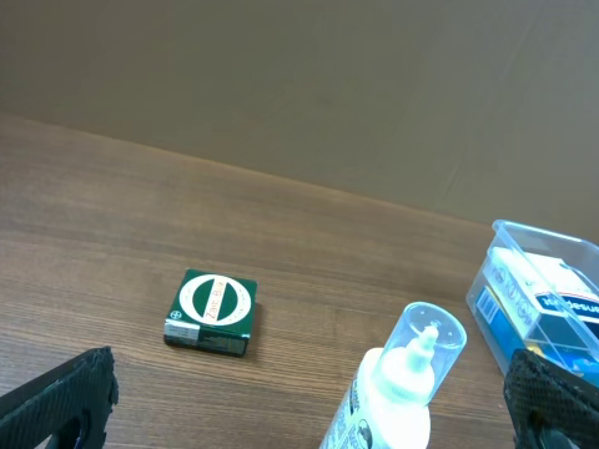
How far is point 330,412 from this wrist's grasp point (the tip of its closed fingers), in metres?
0.218

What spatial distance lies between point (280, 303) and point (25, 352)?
19.5 cm

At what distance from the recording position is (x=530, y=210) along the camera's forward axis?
646mm

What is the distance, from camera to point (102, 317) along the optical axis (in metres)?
0.314

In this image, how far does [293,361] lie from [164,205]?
251 mm

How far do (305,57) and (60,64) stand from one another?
322mm

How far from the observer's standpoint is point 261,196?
0.550m

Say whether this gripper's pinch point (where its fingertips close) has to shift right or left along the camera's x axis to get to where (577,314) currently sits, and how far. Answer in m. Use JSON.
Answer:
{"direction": "right", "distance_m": 0.222}

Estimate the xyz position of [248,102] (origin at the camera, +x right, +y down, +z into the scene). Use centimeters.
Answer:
(-6.9, -16.8, 56.4)

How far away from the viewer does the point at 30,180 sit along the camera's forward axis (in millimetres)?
448

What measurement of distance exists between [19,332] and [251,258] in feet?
0.674

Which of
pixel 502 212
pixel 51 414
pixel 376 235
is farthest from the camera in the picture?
pixel 502 212

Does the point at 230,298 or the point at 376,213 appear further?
the point at 376,213

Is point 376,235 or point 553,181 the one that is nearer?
point 376,235

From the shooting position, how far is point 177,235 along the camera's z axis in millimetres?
429

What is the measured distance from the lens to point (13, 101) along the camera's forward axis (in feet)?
1.864

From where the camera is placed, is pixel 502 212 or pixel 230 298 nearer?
pixel 230 298

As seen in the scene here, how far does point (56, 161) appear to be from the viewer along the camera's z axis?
495 mm

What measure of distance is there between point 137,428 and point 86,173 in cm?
34.3

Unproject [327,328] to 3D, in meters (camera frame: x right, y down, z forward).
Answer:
(0.025, 0.093, 0.362)

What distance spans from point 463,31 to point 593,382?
42.4cm

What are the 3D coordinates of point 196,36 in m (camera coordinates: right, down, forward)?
(-0.131, -0.240, 0.521)

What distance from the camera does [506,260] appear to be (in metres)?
0.397

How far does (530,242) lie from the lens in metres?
0.424

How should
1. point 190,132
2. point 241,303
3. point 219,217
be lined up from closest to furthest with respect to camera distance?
point 241,303
point 219,217
point 190,132

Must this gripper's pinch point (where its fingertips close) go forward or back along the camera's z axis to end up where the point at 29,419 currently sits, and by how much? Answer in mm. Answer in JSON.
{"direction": "back", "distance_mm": 26}

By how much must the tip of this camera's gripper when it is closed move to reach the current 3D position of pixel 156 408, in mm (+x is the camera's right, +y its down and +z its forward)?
(-94, 84, 165)
